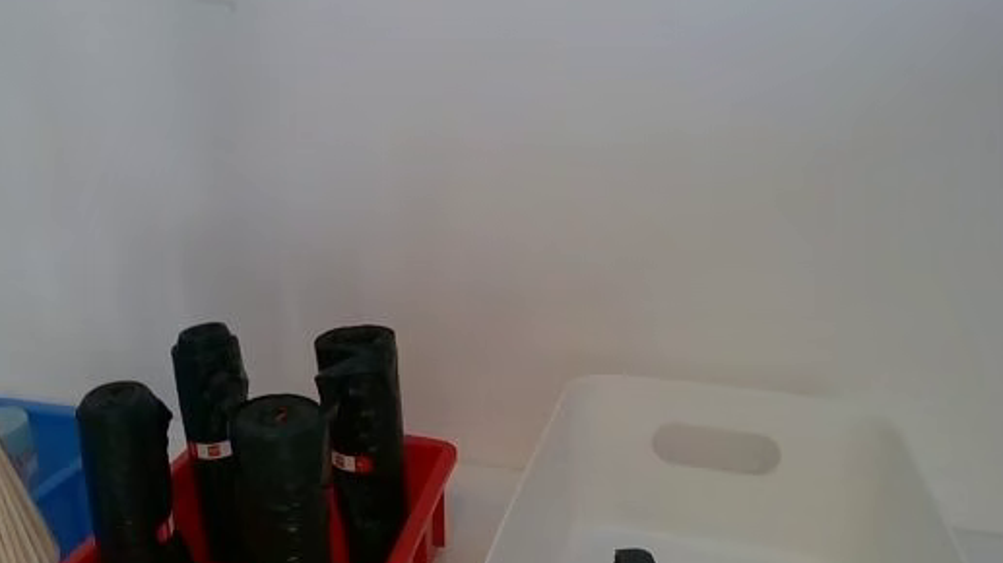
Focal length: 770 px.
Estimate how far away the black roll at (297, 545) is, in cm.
37.0
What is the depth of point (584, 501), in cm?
51.8
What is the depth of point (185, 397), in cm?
45.6
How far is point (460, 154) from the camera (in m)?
0.53
